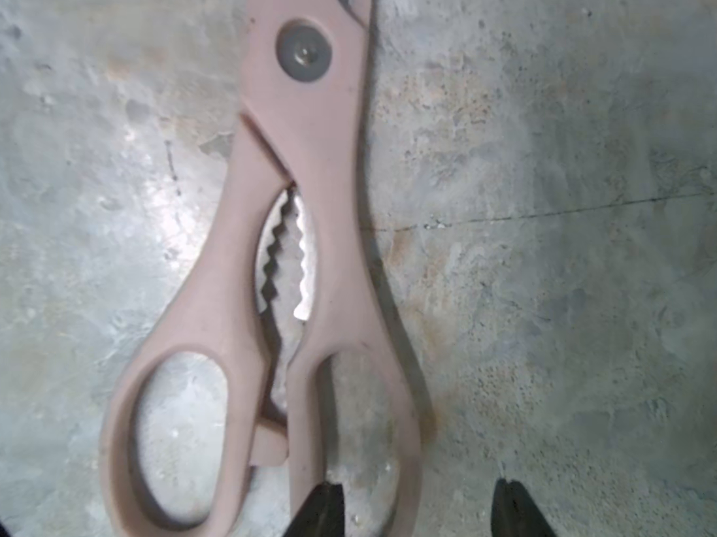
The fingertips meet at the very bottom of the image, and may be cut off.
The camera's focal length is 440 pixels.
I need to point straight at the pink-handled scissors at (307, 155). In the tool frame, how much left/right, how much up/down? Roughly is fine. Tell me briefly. Go 24mm left and 63mm up.
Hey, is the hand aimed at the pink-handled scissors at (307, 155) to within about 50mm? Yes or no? no
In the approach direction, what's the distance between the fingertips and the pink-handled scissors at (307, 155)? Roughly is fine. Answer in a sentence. The approach depth from the fingertips to the pink-handled scissors at (307, 155) is about 35mm.
